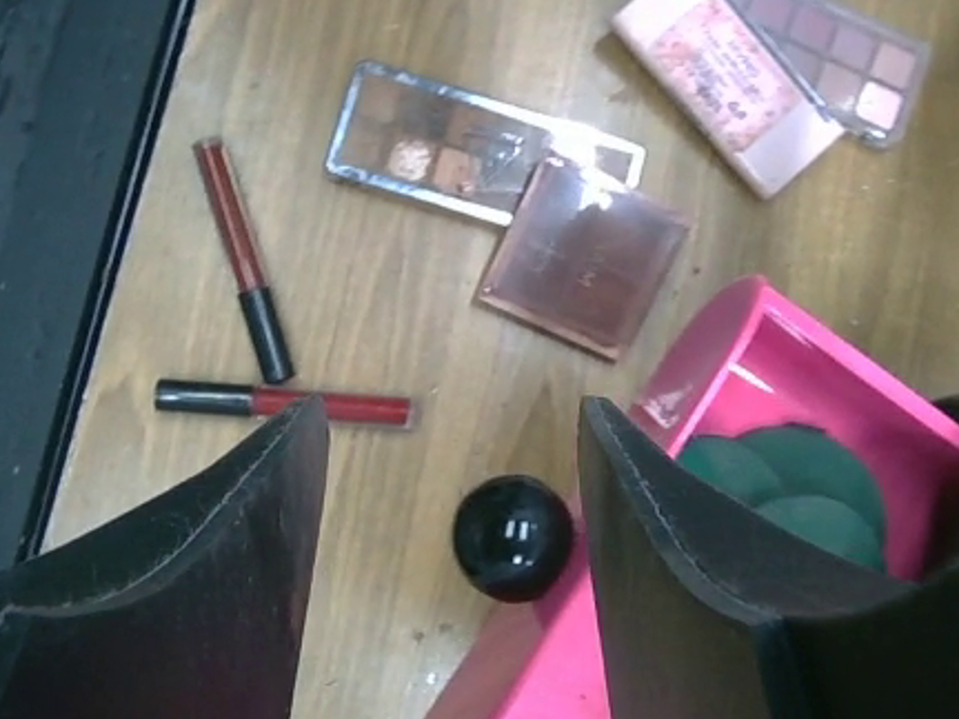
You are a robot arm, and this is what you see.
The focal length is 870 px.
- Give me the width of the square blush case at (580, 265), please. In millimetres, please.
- About 65 mm across.
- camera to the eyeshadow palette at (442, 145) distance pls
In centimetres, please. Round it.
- Close to 37 cm.
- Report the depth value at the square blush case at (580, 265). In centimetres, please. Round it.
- It's about 36 cm away.
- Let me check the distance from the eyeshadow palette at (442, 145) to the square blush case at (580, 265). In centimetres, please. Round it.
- Roughly 8 cm.
